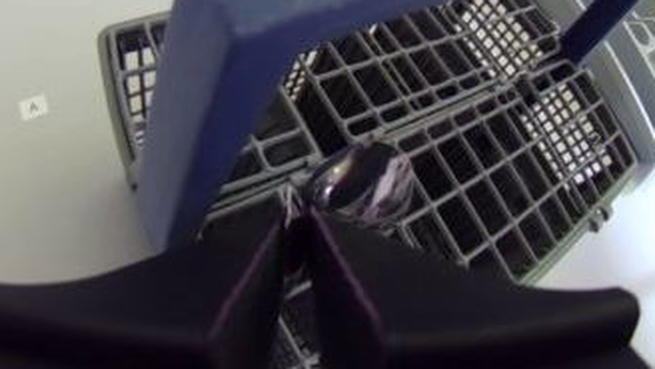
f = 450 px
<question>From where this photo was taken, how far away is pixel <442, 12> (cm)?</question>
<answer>19.4 centimetres</answer>
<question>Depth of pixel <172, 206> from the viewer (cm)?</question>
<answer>8.2 centimetres</answer>
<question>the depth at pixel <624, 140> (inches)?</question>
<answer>8.0 inches</answer>
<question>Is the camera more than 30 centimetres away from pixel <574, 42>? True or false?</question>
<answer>False</answer>
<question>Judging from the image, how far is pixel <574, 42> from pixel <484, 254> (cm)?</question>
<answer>13.0 centimetres</answer>
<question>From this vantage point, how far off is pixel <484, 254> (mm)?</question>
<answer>151 millimetres</answer>
